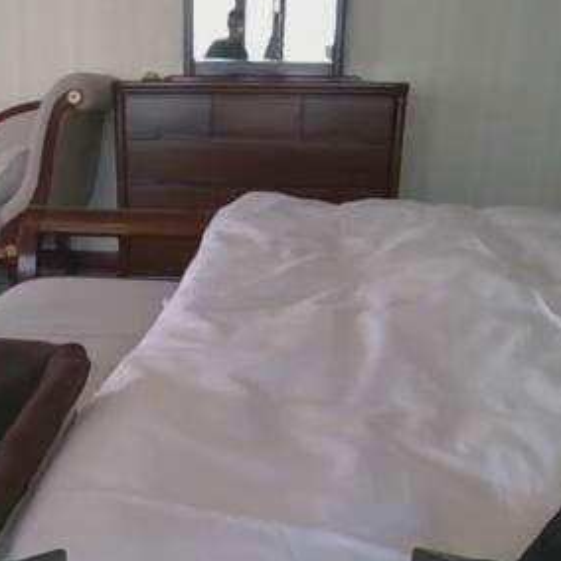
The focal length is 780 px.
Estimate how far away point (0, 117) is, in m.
3.358
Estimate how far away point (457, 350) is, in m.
0.760
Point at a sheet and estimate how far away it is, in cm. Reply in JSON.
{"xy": [368, 382], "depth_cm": 67.6}
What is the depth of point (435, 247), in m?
1.183
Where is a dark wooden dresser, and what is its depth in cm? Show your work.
Pixel: (202, 141)
Edges: (118, 146), (402, 139)
Size in the image = sqrt((402 - 118)**2 + (146 - 139)**2) = 284 px
Real size ~ 109.6 cm
Distance = focal length * real size / size in the image = 780 * 109.6 / 284 = 301.0 cm
